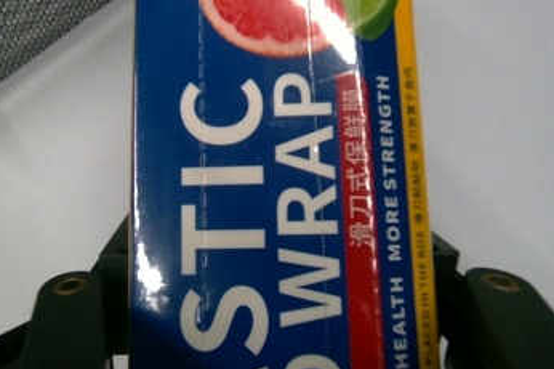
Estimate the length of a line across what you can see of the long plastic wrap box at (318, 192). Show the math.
True size ≈ 6.2 cm
Endpoints: (132, 192), (425, 192)
Size in pixels = 425 - 132 = 293 px
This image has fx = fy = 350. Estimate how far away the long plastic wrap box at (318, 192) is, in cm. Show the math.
Depth = focal length · true size / size in pixels = 350 · 6.2 / 293 = 7.4 cm
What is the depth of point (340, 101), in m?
0.076
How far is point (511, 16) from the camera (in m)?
0.213
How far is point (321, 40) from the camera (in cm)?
7.7
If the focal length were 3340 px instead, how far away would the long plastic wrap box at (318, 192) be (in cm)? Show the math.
Depth = focal length · true size / size in pixels = 3340 · 6.2 / 293 = 70.7 cm
